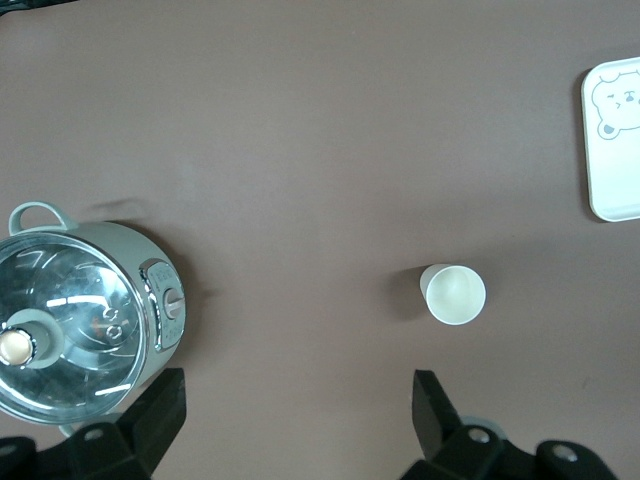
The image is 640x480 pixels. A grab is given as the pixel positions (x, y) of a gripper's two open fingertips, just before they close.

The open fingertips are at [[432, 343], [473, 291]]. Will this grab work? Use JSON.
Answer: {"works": false, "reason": "finger_hits_object"}

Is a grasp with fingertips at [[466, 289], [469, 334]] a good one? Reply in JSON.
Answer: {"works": false, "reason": "slips"}

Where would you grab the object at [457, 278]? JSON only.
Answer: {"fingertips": [[425, 311], [466, 262]]}

